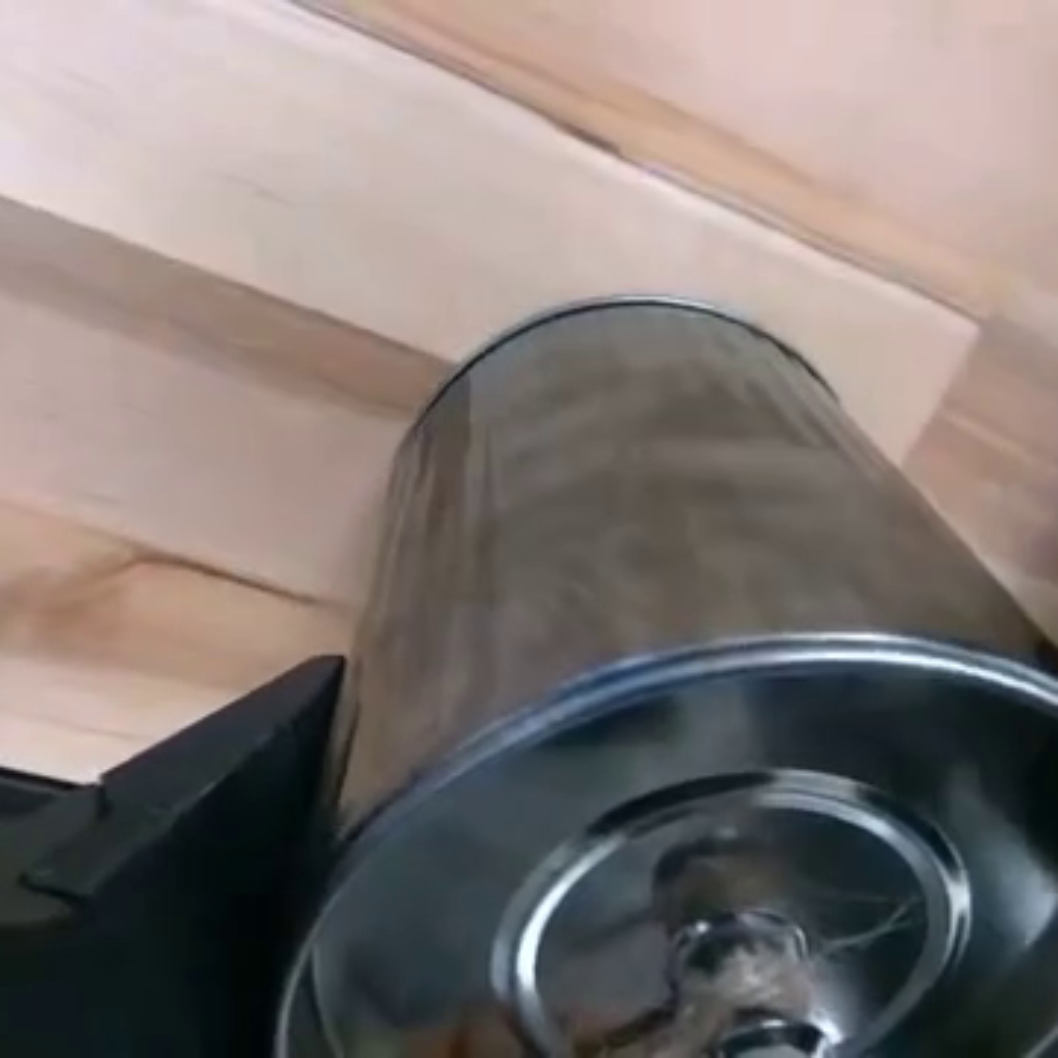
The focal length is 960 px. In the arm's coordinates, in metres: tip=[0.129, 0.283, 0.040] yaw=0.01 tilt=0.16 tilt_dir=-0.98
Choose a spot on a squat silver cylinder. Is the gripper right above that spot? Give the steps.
Squat silver cylinder: pixel (750, 824)
Going straight down, the gripper lands at: (713, 693)
Gap right in the image ≈ -0.002 m
Gap up in the image ≈ 0.007 m, after correcting for the viewing angle (in raw pixels, the point is below the landing spot)
Image right, in the arm's axes = (cos(yaw), sin(yaw)) = (cos(0.01), sin(0.01)) = (1.000, 0.010)
Image up, in the arm's axes = (-sin(yaw), cos(yaw)) = (-0.010, 1.000)
Move = gap right × image right + gap up × image up = -0.002 × (1.000, 0.010) + 0.007 × (-0.010, 1.000) = (-0.002, 0.007) m
Target = tip + move = (0.129, 0.283) + (-0.002, 0.007) = (0.127, 0.290) m
Distance to move = √((-0.002)² + 0.007²) = 0.007 m
Lined up (within 0.02 m)? 0.007 < 0.02, so yes
